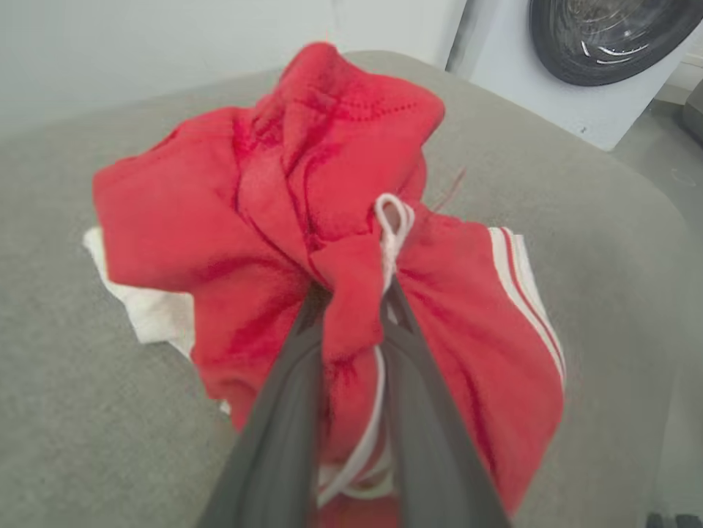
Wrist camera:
Q: Between the point at x=617, y=476 and the white washing machine at x=592, y=95, how far is it?
A: about 1.419 m
Q: What is the true 3D distance from the point at x=50, y=262 to the point at x=628, y=39?
A: about 1.373 m
Q: Work out how far the white washing machine at x=592, y=95 is from the camera's viewpoint.
A: about 1.186 m
Q: Roughly how far is the point at x=91, y=165 from the point at x=115, y=334 in the actual scene?
A: about 0.148 m
